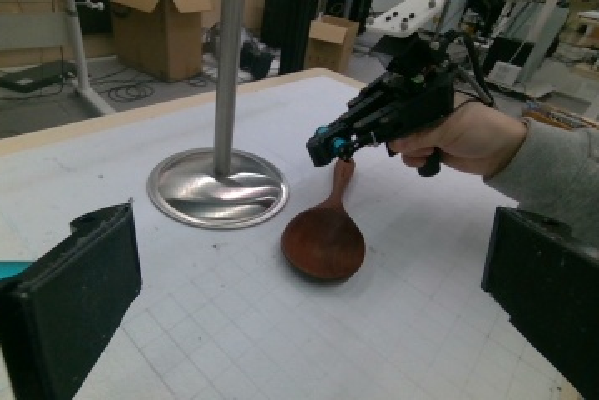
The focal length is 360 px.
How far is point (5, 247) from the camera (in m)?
0.285
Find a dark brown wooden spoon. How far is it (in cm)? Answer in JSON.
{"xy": [321, 237], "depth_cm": 31.9}
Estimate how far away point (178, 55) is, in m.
2.250
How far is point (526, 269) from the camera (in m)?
0.076
